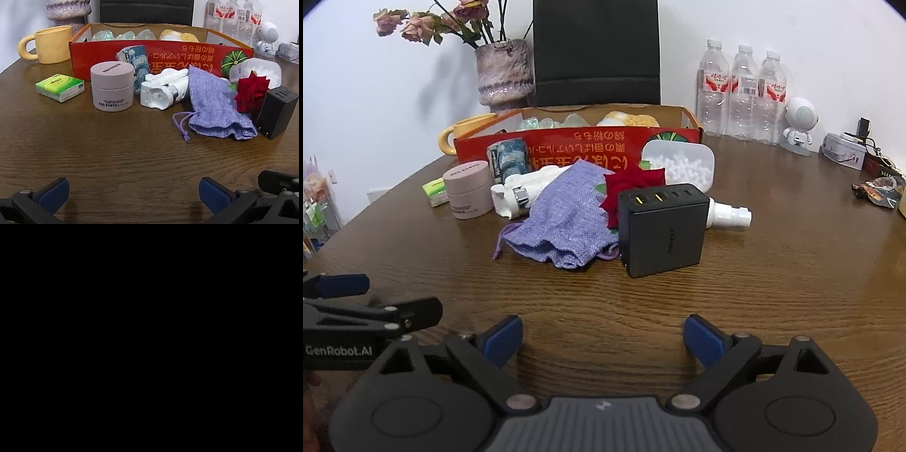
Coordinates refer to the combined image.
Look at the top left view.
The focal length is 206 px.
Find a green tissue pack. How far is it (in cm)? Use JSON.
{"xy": [59, 86], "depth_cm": 27.3}
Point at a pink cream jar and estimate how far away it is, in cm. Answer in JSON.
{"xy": [112, 89], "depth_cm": 23.6}
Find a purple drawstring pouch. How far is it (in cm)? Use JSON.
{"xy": [216, 105], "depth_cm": 22.8}
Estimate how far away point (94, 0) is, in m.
0.533
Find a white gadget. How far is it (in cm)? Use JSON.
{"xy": [164, 87], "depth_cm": 24.6}
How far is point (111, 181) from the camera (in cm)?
16.7
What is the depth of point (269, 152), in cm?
19.4
